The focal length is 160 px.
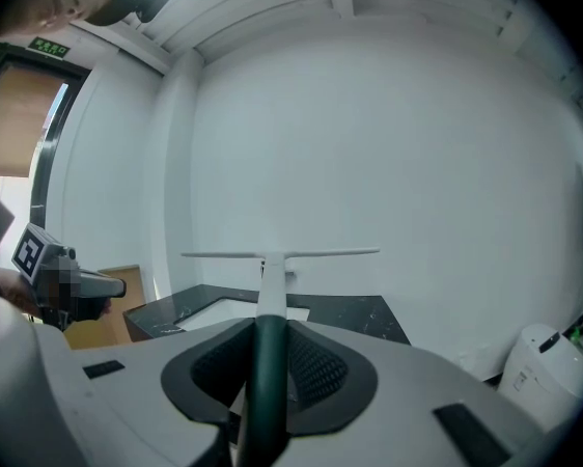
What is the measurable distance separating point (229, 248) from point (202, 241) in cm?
19.7

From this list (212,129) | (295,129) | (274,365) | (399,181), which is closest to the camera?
(274,365)

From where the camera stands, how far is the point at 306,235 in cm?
68.2

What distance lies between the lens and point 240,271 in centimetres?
76.9

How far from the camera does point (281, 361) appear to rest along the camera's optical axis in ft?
0.266

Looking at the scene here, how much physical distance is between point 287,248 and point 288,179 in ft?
1.042

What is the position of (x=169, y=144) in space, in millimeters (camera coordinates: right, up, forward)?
(-697, 530, 693)

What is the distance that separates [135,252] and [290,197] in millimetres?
1106

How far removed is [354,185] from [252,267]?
600mm

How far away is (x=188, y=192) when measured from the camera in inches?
32.42

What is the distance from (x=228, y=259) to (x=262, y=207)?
338 mm

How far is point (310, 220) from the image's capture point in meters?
0.676

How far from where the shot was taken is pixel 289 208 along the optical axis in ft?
2.293

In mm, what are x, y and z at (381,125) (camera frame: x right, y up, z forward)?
(409, 487, 585)

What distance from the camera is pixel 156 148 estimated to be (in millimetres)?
709

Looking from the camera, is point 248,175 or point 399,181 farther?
point 248,175

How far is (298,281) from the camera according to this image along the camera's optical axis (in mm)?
690

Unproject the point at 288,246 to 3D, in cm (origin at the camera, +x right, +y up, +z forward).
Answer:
(-1.1, -5.8, 70.3)

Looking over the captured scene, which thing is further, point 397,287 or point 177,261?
point 177,261

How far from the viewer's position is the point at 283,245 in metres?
0.709

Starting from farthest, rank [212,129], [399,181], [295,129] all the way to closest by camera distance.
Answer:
[212,129] > [295,129] > [399,181]

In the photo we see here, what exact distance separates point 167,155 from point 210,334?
1.033 metres

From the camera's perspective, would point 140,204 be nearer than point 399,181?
No
